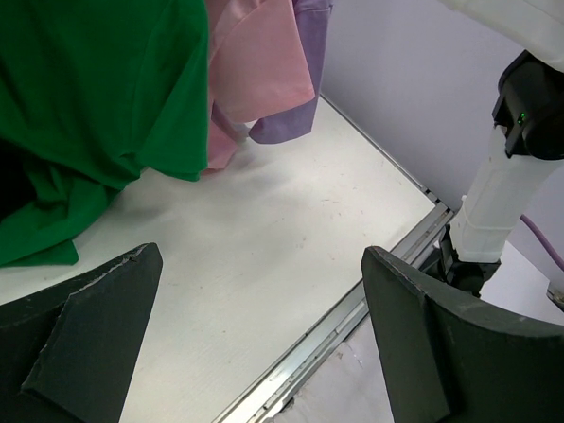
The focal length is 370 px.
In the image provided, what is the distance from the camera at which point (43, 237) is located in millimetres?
410

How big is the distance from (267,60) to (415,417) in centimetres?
40.6

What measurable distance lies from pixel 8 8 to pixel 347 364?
0.561 metres

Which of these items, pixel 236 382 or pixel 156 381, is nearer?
pixel 156 381

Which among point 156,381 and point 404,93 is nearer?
point 156,381

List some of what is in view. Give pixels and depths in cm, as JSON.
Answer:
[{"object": "t-shirt", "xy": [92, 95], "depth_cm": 39.2}]

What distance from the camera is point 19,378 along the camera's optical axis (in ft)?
0.225

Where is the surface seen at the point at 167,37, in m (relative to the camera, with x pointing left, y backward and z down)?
(0.102, -0.328, -0.156)

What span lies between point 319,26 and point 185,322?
1.322 ft

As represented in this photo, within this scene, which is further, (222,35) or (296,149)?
(296,149)

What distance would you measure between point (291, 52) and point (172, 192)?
271 mm

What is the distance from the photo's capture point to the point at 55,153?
43.3 cm

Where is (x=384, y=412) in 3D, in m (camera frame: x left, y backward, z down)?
(-0.135, -0.488, 0.264)

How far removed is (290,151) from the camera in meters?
0.717

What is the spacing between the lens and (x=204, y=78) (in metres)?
0.347

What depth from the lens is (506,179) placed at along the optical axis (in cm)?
40.5

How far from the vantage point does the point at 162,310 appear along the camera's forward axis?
0.454m

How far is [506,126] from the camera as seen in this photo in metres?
0.385
